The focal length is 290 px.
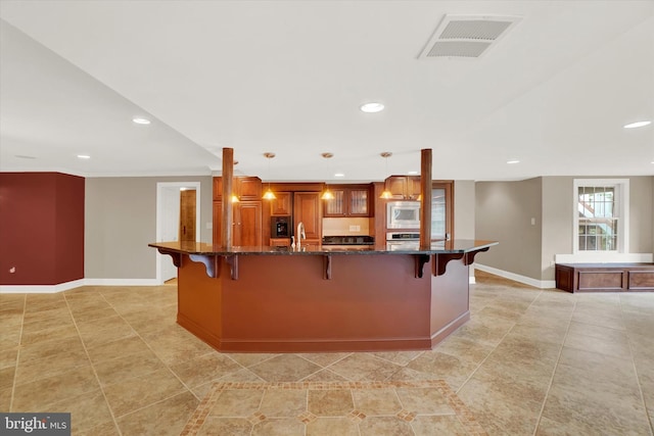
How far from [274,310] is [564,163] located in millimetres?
5098

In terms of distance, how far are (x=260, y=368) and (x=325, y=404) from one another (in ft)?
2.66

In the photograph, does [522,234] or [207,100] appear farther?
[522,234]

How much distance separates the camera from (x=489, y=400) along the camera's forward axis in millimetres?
2180

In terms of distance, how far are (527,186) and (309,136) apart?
217 inches

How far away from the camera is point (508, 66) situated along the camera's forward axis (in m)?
1.62

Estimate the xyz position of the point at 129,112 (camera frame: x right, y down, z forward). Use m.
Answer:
(-1.83, -0.97, 2.69)

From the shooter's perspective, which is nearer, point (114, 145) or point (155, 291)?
point (114, 145)

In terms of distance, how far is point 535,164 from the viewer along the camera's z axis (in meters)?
4.81

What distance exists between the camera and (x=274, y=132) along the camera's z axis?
2.88 metres

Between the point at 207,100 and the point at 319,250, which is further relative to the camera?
the point at 319,250

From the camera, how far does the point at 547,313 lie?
4.22 meters

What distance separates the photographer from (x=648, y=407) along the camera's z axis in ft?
6.93

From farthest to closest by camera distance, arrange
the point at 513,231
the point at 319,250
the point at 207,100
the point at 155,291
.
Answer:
the point at 513,231
the point at 155,291
the point at 319,250
the point at 207,100

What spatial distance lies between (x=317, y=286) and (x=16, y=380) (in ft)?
8.71

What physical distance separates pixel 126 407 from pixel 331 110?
2.68 m

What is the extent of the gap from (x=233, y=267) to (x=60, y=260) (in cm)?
477

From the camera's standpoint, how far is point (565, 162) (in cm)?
467

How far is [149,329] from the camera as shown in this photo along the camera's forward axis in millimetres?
3611

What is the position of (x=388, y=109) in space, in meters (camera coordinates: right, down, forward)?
(0.49, -0.85, 2.29)

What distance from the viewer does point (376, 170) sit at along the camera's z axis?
5.07 metres

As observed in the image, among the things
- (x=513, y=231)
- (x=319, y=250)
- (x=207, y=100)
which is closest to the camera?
(x=207, y=100)

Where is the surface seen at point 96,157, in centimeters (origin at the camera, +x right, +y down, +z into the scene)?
(-363, -95, 459)
